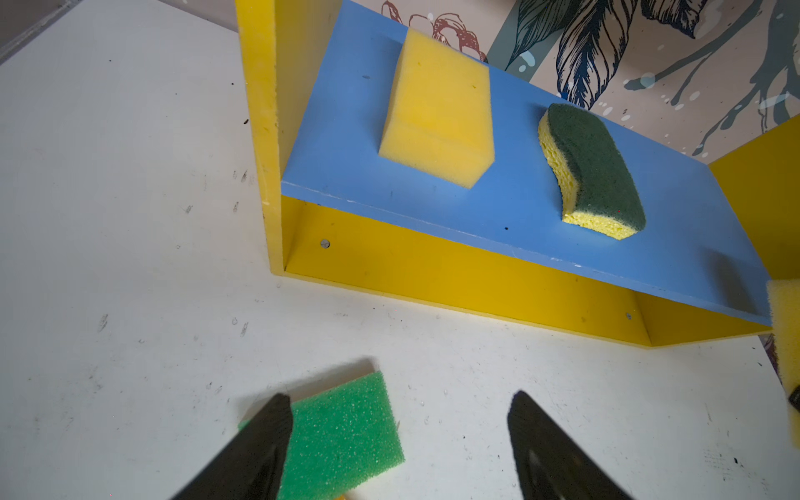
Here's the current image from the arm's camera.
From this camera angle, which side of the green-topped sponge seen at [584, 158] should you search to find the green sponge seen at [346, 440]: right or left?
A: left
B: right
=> A
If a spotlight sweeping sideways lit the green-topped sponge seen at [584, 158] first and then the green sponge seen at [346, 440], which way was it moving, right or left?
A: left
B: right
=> A
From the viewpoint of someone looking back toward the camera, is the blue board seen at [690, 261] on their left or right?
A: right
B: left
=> B
